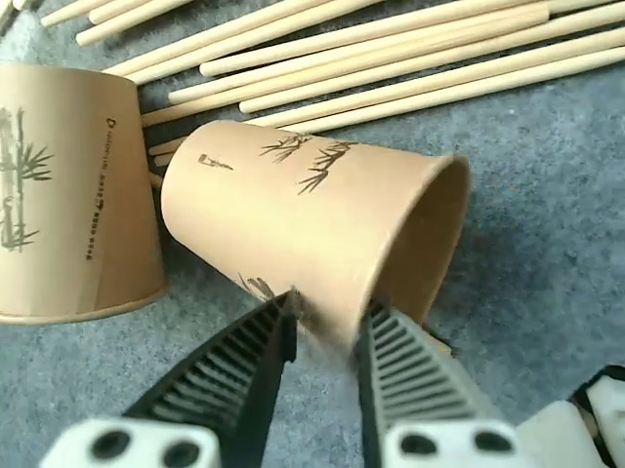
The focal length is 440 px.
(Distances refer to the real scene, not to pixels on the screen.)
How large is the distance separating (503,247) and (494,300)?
0.071 ft

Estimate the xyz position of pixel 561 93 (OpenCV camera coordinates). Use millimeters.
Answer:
(85, -48, 151)

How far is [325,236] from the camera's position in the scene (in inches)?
4.58

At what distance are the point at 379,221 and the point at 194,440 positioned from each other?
0.206 ft

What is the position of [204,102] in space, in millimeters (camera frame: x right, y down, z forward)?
(-45, -55, 187)

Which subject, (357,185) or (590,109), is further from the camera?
(590,109)

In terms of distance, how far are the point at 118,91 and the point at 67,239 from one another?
0.057 metres

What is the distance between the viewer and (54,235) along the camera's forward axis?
5.98 inches

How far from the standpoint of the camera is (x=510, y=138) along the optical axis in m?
0.159

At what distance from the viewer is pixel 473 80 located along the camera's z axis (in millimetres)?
157

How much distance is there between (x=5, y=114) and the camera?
146mm

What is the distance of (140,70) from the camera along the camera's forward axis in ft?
0.633

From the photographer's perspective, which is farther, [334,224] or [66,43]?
[66,43]

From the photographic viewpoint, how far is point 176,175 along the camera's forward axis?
0.160 metres

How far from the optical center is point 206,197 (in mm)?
149

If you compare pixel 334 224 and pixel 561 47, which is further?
pixel 561 47

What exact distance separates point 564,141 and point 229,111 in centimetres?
13.1

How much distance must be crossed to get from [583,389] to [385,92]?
133mm

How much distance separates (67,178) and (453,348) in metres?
0.159

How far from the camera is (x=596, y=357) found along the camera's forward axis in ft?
0.540

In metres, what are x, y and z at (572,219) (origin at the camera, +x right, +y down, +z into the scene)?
(0.093, -0.005, 0.158)

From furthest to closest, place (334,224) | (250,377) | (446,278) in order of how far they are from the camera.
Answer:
(446,278)
(334,224)
(250,377)

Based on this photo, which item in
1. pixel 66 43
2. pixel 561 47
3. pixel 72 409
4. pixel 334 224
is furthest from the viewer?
pixel 72 409
